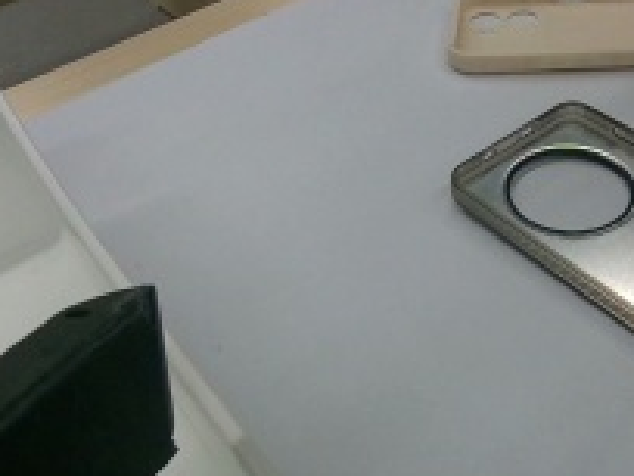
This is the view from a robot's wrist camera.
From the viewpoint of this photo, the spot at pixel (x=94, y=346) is 7.9 centimetres away.
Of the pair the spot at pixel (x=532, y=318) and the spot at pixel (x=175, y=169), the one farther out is the spot at pixel (x=175, y=169).
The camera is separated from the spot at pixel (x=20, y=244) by 31.0 centimetres.
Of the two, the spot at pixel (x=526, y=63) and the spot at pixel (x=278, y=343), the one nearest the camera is the spot at pixel (x=278, y=343).
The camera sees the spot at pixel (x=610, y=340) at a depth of 21.6 centimetres.
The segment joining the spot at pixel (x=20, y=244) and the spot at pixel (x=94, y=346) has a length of 25.2 centimetres.
